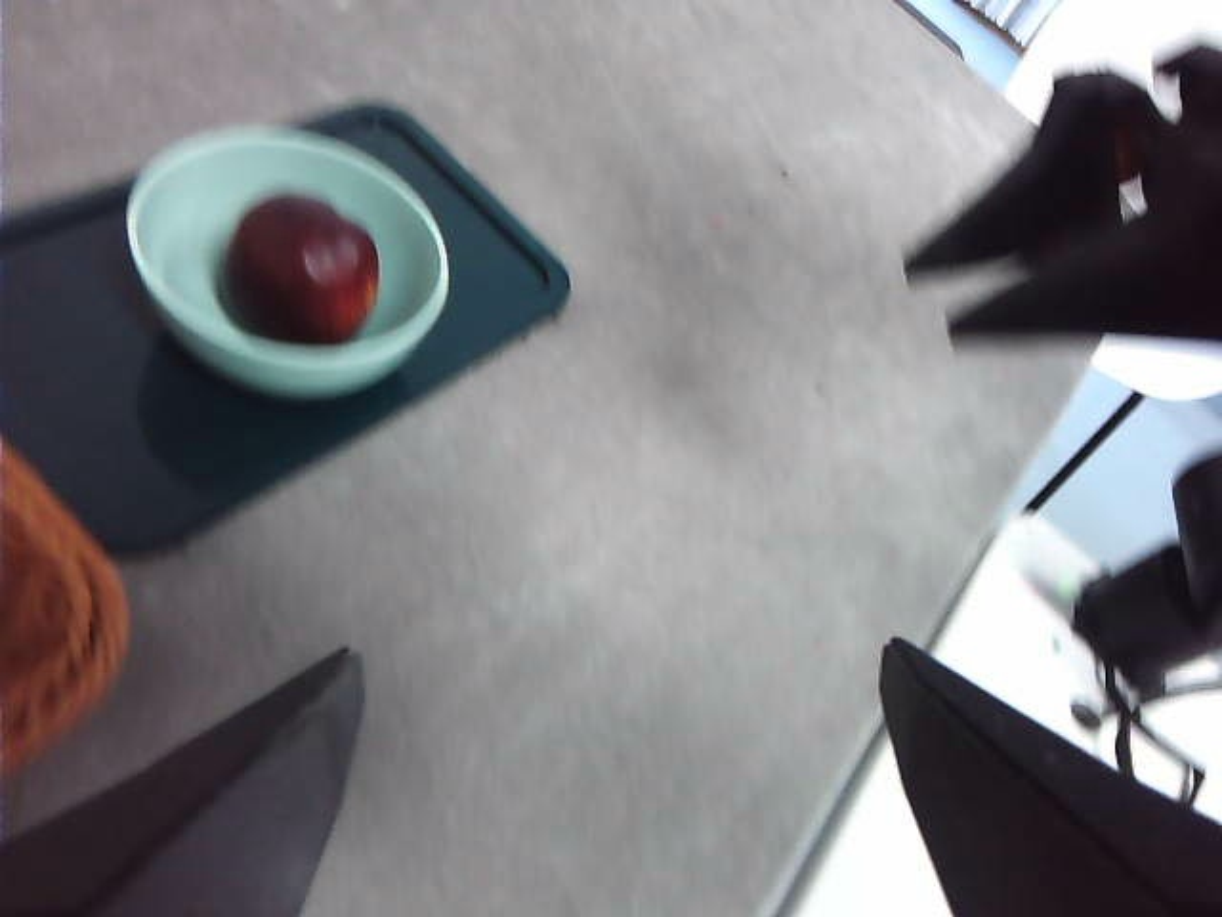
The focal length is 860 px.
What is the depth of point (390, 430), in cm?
39.2
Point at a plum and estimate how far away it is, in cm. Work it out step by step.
Pixel: (304, 268)
Edges: (226, 270), (379, 270)
Apparent size = 379 - 226 = 153 px
True size ≈ 6.1 cm
Depth = focal length · true size / apparent size = 860 · 6.1 / 153 = 34.3 cm
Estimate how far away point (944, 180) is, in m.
0.712
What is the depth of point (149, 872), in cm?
7.7
